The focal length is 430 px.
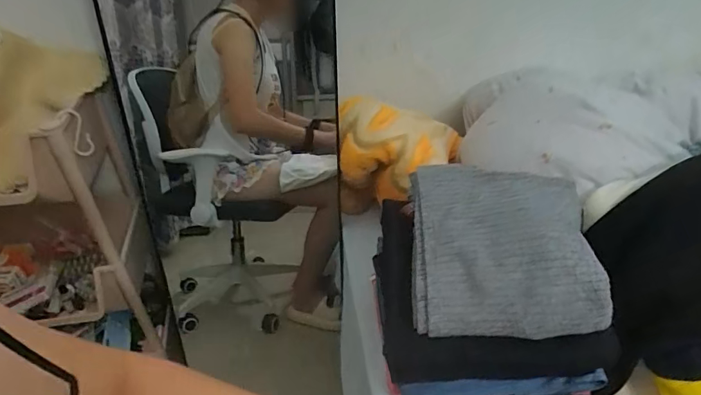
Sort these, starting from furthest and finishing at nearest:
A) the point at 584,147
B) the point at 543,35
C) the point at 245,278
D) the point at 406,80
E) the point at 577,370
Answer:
the point at 245,278
the point at 406,80
the point at 543,35
the point at 584,147
the point at 577,370

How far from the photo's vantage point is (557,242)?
0.450m

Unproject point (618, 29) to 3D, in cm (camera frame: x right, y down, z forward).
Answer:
(60.8, -38.0, 98.3)

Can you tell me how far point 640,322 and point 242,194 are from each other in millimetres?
1246

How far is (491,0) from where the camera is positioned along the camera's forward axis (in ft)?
2.830

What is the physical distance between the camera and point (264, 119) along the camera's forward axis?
143.7 cm

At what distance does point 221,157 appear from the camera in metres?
1.430

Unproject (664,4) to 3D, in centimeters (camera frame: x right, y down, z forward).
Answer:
(67.9, -41.8, 93.7)

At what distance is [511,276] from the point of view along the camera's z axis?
448 millimetres

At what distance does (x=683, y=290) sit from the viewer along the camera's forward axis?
51.6 centimetres

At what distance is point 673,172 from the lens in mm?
576

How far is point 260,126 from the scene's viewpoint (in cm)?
145.5

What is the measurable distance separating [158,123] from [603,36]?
52.39 inches

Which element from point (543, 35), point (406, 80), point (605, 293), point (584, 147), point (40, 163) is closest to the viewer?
point (605, 293)

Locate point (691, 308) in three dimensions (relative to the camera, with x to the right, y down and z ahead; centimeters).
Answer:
(39.6, 12.9, 50.3)

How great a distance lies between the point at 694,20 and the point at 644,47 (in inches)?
3.91

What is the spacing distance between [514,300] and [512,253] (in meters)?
0.050

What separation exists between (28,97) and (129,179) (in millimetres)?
313

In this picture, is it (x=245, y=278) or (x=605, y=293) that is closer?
(x=605, y=293)

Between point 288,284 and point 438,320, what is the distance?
4.909ft

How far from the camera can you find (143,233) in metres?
1.217

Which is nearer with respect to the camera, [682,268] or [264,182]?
[682,268]

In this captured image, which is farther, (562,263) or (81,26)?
(81,26)
